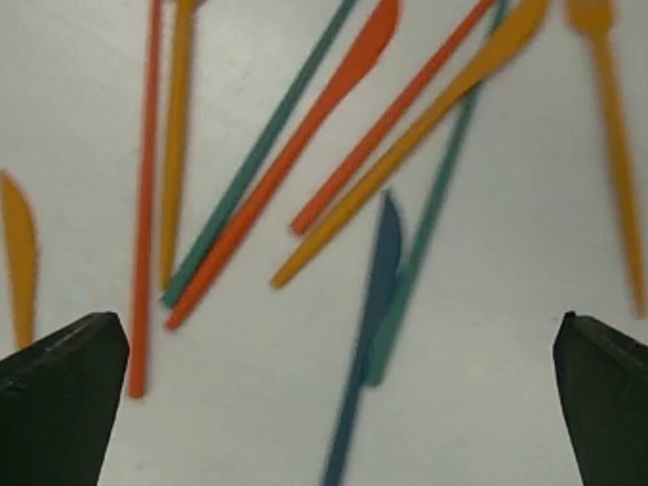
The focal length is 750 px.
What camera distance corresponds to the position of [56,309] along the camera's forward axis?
1.082 ft

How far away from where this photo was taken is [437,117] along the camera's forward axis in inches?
13.11

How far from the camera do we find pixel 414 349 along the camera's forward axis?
329 millimetres

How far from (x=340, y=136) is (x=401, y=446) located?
0.139 m

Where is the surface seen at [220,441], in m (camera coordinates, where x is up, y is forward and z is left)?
(-0.085, 0.326, 0.045)

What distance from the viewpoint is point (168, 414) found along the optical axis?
1.073 feet

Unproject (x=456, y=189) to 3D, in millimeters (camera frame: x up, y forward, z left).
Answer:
(24, 334, -59)

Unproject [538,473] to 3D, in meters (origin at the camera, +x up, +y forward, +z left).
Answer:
(-0.100, 0.326, -0.093)

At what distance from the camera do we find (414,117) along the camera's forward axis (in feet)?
1.105

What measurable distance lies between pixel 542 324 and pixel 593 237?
0.046 metres

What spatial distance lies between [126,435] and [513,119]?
0.220 metres

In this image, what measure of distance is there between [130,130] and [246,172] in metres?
0.056

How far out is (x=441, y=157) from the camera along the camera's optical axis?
0.335m

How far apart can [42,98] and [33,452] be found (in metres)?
0.262

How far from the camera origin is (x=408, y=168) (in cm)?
33.5

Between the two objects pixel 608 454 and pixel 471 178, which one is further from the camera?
pixel 471 178

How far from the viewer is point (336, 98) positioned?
33.6 cm

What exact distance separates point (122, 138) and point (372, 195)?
0.375 ft

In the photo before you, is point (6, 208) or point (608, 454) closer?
point (608, 454)

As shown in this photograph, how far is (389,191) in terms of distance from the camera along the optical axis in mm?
334

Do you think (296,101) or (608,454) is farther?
(296,101)
